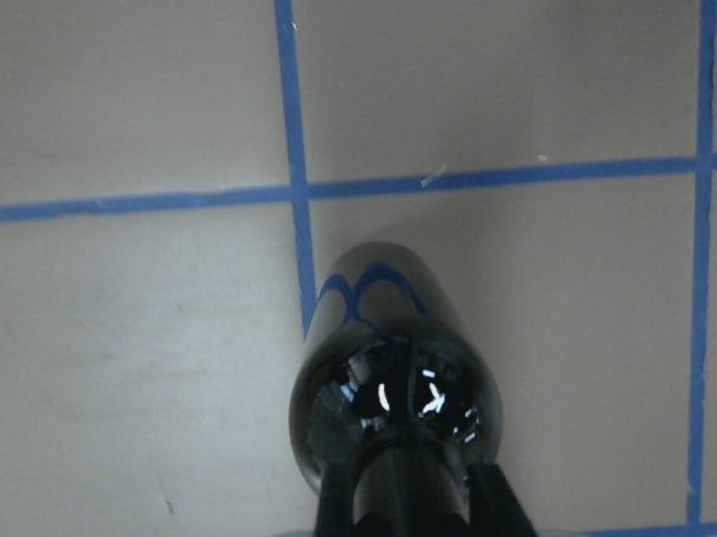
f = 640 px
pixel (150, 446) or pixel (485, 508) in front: pixel (485, 508)
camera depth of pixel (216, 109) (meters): 0.372
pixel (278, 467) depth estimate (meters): 0.411
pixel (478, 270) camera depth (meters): 0.389
